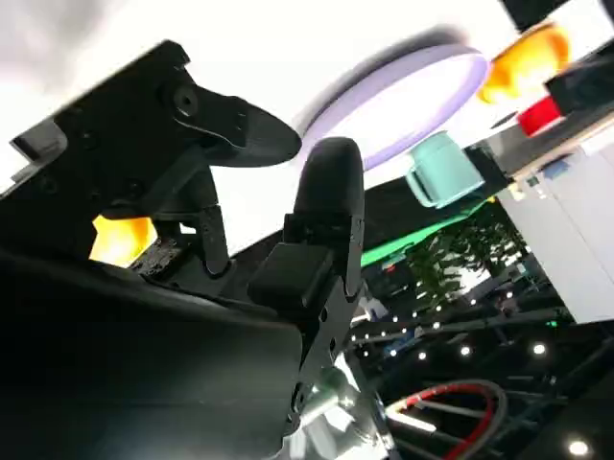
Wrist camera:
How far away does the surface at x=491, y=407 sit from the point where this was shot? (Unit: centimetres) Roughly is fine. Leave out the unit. 402
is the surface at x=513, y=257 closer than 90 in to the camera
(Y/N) N
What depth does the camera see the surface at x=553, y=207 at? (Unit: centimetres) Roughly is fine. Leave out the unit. 223
